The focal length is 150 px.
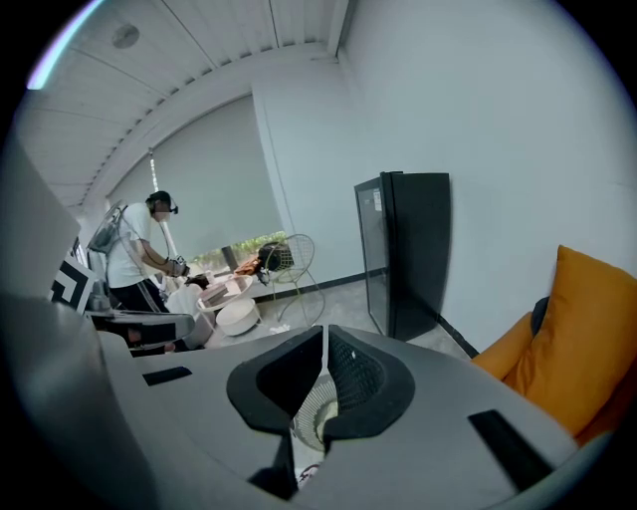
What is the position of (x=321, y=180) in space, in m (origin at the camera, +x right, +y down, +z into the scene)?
(-0.044, -0.703, 1.372)

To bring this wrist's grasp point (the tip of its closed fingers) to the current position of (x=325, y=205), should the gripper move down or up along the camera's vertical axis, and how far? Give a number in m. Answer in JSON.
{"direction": "up", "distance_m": 0.526}

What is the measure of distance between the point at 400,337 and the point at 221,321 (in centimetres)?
155.6

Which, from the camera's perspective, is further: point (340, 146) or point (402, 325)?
point (340, 146)

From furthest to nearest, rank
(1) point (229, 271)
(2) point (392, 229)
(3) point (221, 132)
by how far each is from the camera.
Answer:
(1) point (229, 271), (3) point (221, 132), (2) point (392, 229)

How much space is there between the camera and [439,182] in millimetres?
569

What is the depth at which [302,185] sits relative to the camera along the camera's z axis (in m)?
1.382

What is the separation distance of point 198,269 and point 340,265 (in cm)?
214.5

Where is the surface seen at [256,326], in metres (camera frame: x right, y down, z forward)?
(-0.701, 0.728, 1.333)

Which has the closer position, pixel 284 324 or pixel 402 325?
pixel 402 325

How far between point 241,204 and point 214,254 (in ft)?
3.008

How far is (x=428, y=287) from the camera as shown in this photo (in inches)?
29.36

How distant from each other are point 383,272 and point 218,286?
1420mm

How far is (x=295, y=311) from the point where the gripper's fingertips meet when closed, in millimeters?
1504

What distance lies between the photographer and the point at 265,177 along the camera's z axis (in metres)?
1.411

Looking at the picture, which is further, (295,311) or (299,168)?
(295,311)

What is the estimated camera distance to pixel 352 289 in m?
1.611

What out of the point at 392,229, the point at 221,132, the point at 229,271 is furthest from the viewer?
the point at 229,271

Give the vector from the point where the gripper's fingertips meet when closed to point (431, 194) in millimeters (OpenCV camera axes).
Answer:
(487, -322, 475)

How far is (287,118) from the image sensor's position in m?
1.154

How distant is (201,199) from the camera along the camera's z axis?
143.0cm

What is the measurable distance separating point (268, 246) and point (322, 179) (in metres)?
0.909

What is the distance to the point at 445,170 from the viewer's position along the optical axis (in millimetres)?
595

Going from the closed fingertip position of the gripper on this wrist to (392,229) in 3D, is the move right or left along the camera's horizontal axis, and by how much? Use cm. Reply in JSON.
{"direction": "right", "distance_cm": 29.0}

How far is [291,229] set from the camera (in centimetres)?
152.3

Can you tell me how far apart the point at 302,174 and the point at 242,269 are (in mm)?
1243

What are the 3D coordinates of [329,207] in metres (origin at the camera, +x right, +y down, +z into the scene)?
(0.034, -0.455, 1.459)
